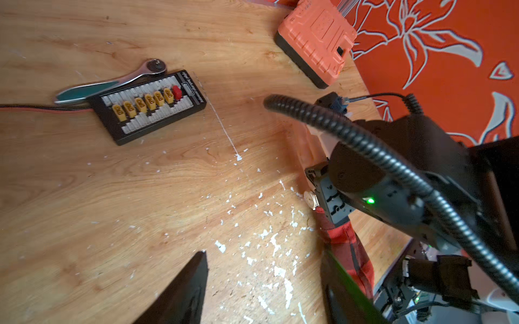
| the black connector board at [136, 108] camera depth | 0.27 m |
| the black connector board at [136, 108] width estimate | 0.07 m |
